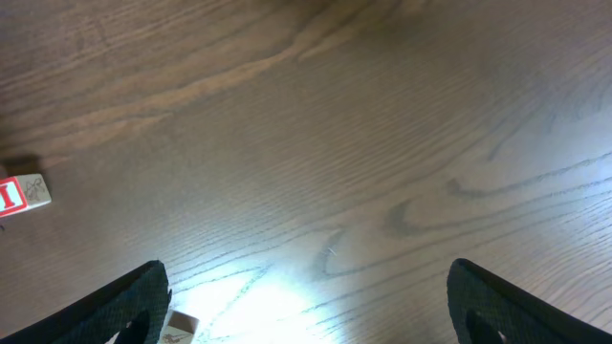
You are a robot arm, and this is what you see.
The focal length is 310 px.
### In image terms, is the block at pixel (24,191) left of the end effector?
Yes.

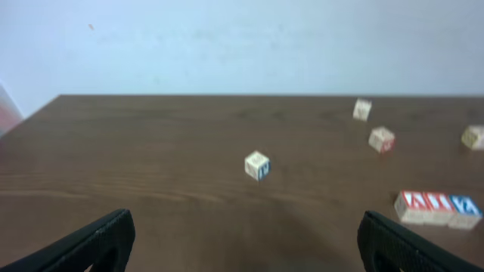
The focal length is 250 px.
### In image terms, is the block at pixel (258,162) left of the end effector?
No.

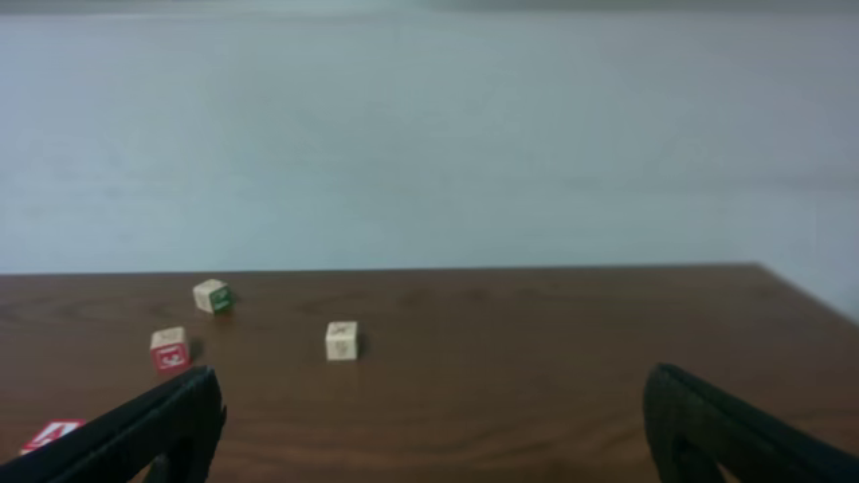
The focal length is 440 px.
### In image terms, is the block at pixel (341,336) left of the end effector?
Yes.

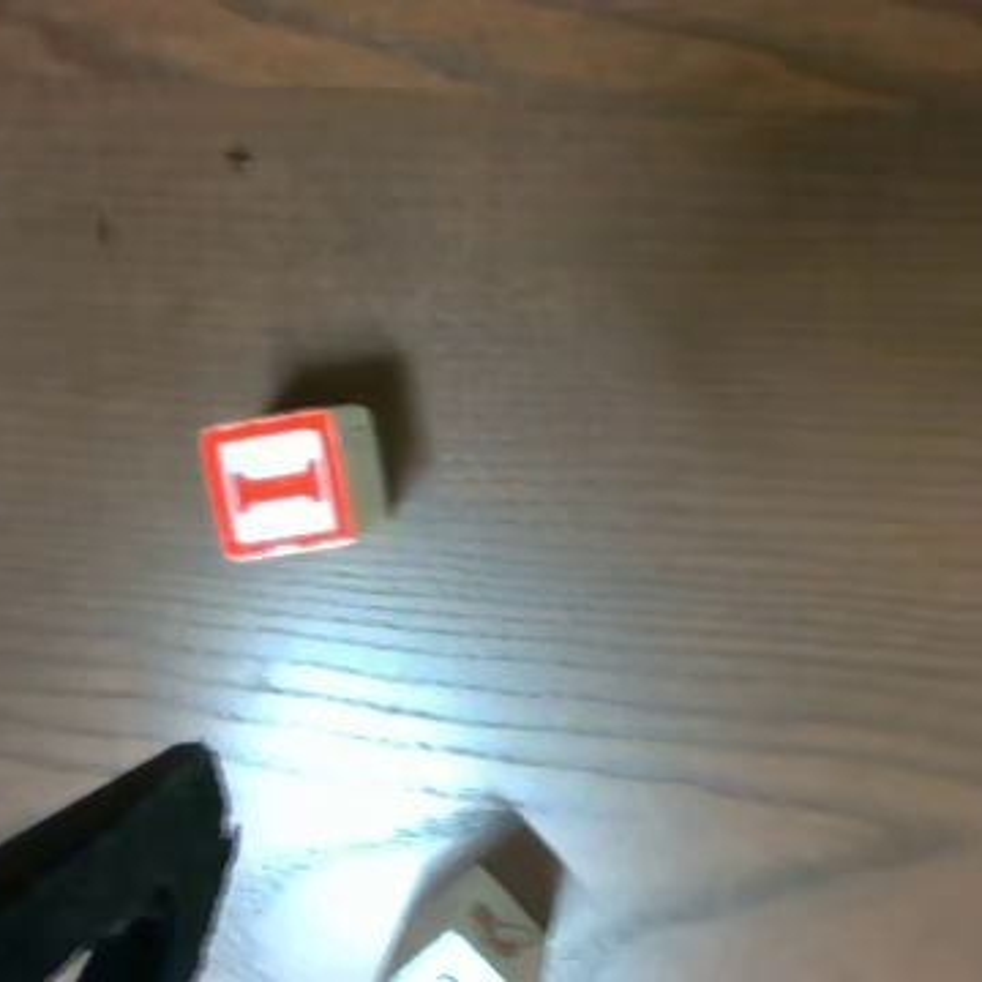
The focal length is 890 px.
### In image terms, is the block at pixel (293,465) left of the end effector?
Yes.

